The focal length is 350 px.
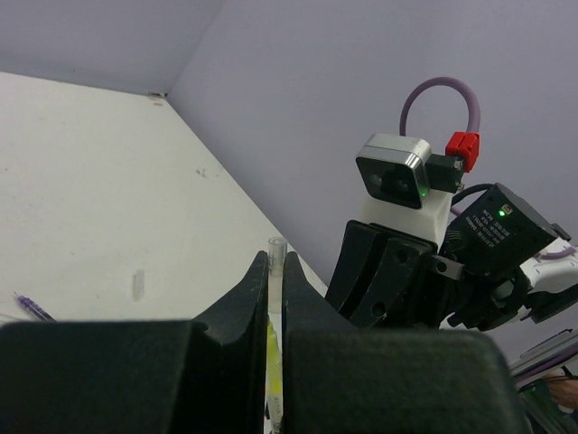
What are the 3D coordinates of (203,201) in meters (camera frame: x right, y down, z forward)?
(-0.184, -0.037, 0.712)

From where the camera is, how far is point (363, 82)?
74.3 centimetres

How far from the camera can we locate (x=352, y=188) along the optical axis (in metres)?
0.79

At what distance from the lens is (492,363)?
0.03 m

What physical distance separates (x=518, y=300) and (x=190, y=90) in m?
0.88

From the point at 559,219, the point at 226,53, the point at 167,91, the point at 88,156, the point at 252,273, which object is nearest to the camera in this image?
the point at 252,273

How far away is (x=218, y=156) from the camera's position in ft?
3.02

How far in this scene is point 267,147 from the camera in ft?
2.82

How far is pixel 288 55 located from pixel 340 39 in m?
0.12

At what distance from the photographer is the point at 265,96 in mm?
841

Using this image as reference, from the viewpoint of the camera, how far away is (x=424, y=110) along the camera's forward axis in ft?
2.30

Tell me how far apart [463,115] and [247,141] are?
0.49 metres

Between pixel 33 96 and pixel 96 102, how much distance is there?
11.6cm

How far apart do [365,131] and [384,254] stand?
59.7 centimetres

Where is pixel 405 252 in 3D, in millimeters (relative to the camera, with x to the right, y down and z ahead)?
(64, 19, 204)

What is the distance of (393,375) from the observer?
0.03 m

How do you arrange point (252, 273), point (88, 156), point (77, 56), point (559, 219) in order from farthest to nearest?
point (77, 56)
point (559, 219)
point (88, 156)
point (252, 273)

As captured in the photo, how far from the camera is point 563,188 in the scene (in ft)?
2.05

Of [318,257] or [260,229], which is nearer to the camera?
[260,229]

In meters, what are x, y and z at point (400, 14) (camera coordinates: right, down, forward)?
(0.209, -0.406, 0.689)

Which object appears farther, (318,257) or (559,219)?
(318,257)

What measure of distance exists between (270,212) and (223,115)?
27.5cm

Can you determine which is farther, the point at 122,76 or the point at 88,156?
the point at 122,76
